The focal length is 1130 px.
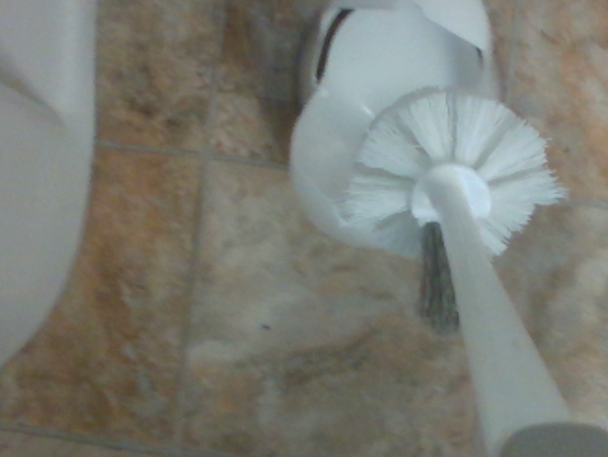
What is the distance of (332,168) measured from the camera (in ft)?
1.978

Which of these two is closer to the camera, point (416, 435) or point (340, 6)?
point (340, 6)

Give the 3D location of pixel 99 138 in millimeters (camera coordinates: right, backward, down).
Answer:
(-136, -754, -60)

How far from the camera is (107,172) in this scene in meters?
0.753

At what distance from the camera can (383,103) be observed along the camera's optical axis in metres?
0.640

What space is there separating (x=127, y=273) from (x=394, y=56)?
23.6 cm

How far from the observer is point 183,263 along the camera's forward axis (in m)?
0.746

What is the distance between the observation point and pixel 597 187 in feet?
2.390

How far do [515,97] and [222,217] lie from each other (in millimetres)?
207

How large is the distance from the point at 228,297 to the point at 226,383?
0.056 m

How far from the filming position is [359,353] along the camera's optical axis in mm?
737

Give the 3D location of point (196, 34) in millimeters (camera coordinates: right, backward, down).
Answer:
(-71, -753, -130)

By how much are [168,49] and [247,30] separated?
0.054m

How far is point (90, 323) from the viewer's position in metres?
0.749

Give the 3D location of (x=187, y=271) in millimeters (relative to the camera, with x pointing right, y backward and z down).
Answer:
(-77, -746, 28)

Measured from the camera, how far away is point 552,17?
2.413 feet

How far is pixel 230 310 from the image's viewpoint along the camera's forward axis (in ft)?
2.438

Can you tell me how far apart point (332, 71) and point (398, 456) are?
257 mm

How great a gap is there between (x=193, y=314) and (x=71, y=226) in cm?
9.8

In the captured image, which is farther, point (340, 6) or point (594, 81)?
point (594, 81)
